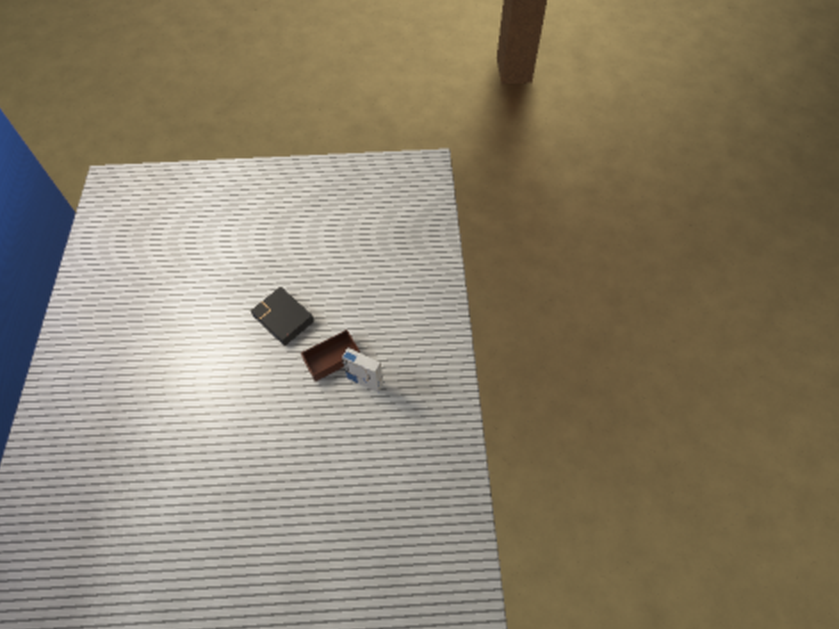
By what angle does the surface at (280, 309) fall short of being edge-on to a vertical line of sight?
90 deg.
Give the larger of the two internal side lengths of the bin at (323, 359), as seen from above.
6.9 centimeters.
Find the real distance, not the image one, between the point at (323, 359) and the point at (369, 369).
10.7 centimeters.
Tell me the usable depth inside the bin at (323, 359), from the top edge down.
2.0 centimeters.
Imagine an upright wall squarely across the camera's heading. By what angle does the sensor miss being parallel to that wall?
61 deg.
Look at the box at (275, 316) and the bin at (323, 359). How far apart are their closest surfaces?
3.4 centimeters.
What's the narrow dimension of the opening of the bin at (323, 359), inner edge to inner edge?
3.6 centimeters.
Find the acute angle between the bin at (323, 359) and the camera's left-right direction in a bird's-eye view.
31 deg.
